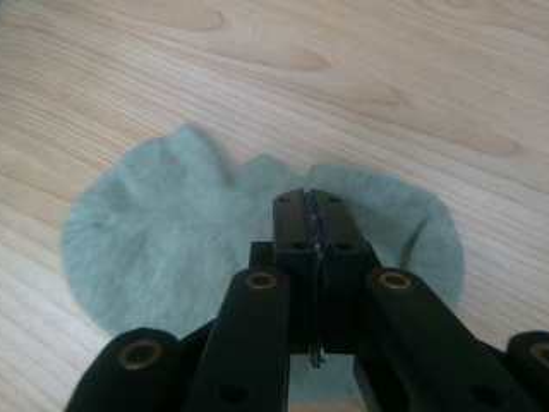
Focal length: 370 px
| the green sock located at (163,249) camera distance | 13.3 centimeters |
| line length the spot at pixel (110,284) to the spot at pixel (223,227) | 4.4 centimeters |
